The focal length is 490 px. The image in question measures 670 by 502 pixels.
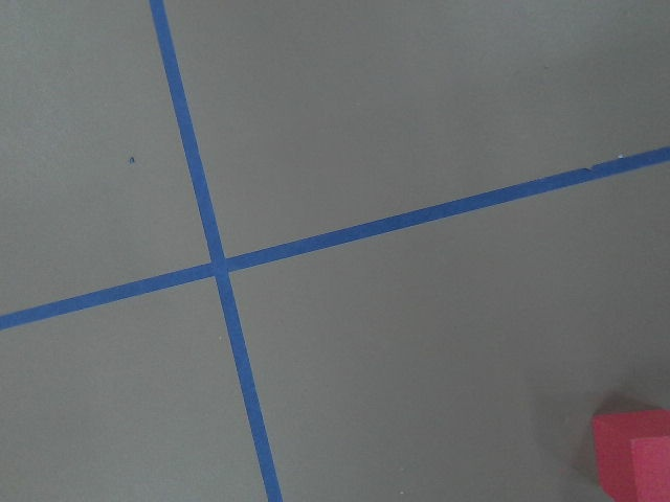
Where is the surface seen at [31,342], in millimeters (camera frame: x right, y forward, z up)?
(-222, 354, -65)

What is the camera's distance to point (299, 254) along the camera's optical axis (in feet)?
1.139

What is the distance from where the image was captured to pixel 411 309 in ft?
1.126

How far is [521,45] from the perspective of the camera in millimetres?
343

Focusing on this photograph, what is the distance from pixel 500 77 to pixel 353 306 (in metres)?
0.193

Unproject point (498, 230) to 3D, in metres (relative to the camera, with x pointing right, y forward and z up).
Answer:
(0.115, 0.342, 0.016)

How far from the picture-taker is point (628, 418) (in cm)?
32.2

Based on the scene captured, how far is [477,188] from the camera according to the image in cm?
34.3

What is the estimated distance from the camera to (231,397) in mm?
348

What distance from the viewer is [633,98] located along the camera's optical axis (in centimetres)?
33.9

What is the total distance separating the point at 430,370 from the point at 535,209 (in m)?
0.135

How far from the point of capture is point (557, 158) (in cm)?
34.1

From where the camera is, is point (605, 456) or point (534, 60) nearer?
point (605, 456)

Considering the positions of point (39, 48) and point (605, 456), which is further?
point (39, 48)

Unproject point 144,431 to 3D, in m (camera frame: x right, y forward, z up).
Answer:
(-0.137, 0.350, -0.129)

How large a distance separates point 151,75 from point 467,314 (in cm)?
28.5

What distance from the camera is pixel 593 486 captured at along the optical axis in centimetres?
33.6

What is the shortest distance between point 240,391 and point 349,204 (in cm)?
15.5

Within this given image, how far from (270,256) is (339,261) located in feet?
0.163

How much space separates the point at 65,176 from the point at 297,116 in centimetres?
17.6
